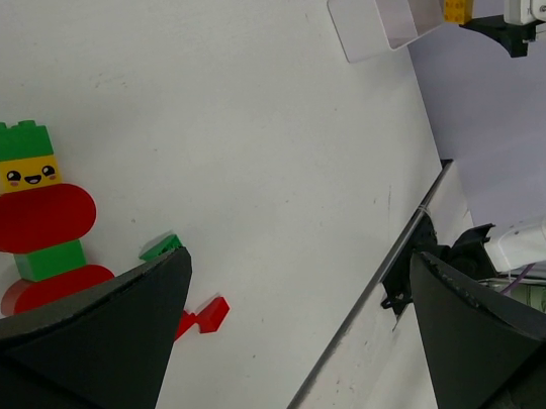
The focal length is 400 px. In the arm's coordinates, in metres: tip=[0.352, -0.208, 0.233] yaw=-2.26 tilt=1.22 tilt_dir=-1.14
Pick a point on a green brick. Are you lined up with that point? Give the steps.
Green brick: pixel (43, 264)
Spot straight below the gripper: (82, 256)
Offset right in the picture ~ -0.033 m
Offset up in the picture ~ -0.005 m
Picture right, in the arm's axes = (cos(yaw), sin(yaw)) = (cos(-2.26), sin(-2.26)) = (-0.636, -0.772)
Picture up, in the arm's axes = (-sin(yaw), cos(yaw)) = (0.772, -0.636)
Move = offset right * picture right + offset up * picture up = -0.033 * (-0.636, -0.772) + (-0.005) * (0.772, -0.636) = (0.017, 0.029) m
New position = tip + move = (0.352, -0.208) + (0.017, 0.029) = (0.369, -0.179) m
Distance to move = sqrt(0.017**2 + 0.029**2) = 0.034 m
Lined up (within 0.02 m)? 0.034 >= 0.02, so no
